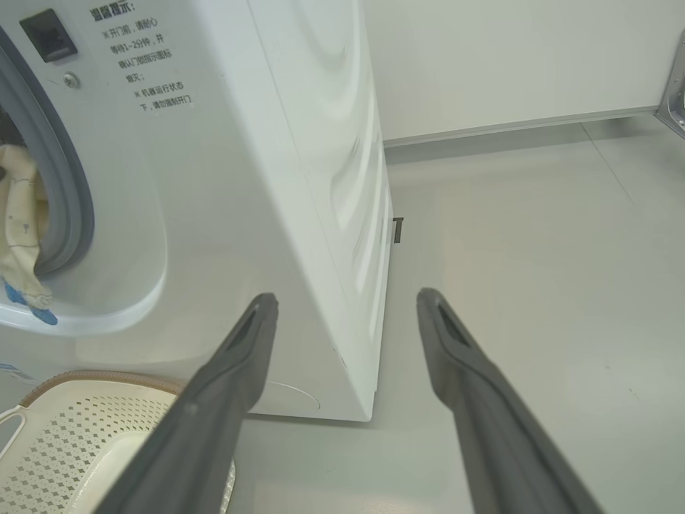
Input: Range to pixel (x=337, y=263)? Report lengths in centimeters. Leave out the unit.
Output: 31.9
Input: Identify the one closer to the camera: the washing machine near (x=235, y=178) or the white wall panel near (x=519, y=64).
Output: washing machine
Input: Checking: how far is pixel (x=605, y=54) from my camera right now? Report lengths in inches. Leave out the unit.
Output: 25.8
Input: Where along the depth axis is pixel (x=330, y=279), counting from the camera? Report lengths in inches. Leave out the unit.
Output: 11.9
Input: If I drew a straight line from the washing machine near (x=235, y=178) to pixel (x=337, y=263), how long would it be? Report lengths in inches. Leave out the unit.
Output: 5.5
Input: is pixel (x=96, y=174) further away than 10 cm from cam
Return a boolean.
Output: true
